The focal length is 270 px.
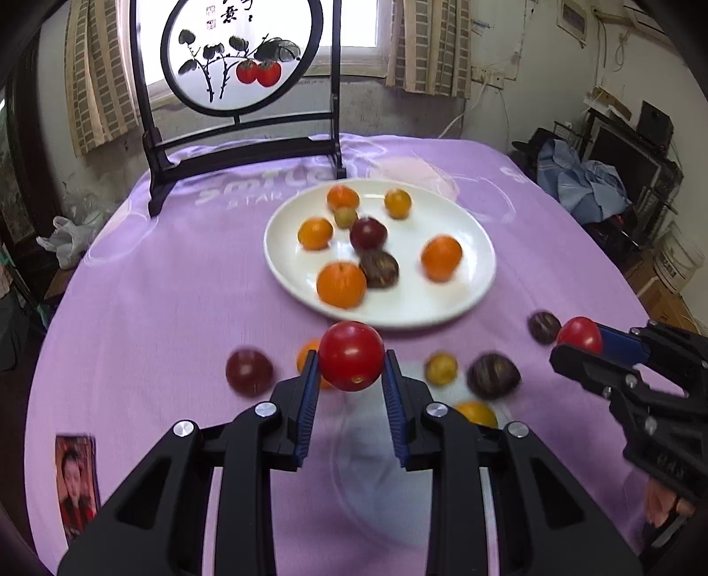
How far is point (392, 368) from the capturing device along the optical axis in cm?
10.2

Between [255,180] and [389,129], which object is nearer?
[255,180]

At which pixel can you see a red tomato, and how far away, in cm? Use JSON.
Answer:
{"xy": [352, 355], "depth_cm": 10.4}

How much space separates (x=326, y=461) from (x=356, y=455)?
22 millimetres

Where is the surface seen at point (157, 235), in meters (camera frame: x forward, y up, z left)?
(0.325, 0.083, 0.286)

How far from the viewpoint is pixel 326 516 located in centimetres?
13.9

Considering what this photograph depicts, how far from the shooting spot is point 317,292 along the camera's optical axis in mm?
235

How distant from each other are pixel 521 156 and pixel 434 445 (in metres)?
1.46

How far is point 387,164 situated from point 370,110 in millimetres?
684

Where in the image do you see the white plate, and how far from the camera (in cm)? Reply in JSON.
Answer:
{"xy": [465, 306], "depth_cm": 21.5}

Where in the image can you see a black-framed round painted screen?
(235, 53)

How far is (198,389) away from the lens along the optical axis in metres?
0.20

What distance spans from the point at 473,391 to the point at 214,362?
226mm

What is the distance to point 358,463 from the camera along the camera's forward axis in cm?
16.7

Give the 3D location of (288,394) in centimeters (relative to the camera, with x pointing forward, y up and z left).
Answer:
(9.0, -3.6, 2.2)

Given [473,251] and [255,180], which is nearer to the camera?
[473,251]

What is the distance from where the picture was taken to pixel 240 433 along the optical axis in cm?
6.5

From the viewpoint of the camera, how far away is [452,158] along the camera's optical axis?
49.2 centimetres

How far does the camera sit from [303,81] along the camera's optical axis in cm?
78.6

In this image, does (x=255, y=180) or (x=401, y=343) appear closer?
(x=401, y=343)

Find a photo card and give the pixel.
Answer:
(75,483)
